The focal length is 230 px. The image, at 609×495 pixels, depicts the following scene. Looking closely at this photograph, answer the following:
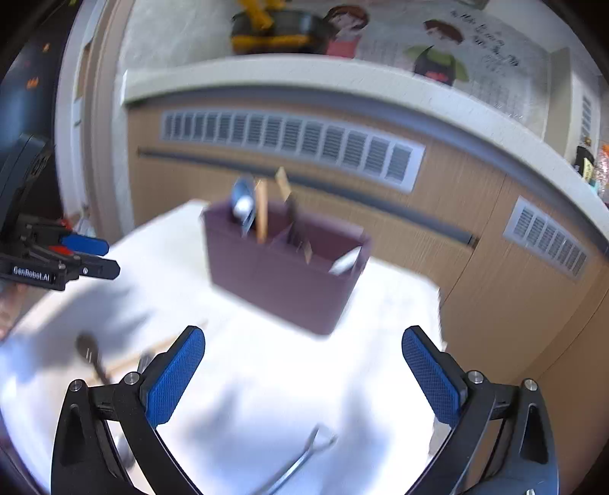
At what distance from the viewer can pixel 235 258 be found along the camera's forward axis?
25.1cm

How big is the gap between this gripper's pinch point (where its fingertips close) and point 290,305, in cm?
12.6

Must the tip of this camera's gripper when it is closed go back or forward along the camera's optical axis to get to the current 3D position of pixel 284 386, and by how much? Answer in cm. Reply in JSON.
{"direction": "forward", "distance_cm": 7.8}

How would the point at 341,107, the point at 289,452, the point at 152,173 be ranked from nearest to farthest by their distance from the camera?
1. the point at 289,452
2. the point at 341,107
3. the point at 152,173

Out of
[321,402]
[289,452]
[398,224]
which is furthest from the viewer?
[398,224]

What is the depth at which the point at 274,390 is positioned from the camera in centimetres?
20.1

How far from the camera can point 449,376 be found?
65 millimetres

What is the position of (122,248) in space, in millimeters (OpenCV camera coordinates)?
(-322, -18, 326)

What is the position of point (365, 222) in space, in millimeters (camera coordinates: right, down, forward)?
(109, -63, 400)

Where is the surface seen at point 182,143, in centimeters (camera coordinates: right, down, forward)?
(-28.5, -27.2, 45.2)

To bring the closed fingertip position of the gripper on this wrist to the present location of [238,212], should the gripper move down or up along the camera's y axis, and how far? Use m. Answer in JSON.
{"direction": "up", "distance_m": 0.094}

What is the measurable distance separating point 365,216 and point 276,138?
21.1 cm

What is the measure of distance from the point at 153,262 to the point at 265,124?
0.304 metres

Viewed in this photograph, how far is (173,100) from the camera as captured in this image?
40.1cm

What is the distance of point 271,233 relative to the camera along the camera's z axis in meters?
0.300

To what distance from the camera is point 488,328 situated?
0.388 meters

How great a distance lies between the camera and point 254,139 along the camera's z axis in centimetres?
39.4

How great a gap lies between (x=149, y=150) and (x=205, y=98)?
259 mm

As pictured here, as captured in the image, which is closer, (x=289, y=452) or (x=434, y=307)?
(x=289, y=452)

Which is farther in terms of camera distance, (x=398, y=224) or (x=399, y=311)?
(x=398, y=224)

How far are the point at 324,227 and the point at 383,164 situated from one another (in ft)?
0.544

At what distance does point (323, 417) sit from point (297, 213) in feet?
0.726

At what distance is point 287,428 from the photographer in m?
0.170

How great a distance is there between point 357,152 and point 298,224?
0.174 m

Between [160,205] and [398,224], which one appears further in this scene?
[160,205]

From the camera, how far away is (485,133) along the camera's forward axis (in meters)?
0.227

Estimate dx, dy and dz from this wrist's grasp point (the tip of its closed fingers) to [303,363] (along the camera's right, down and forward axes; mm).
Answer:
(-1, 75, 103)
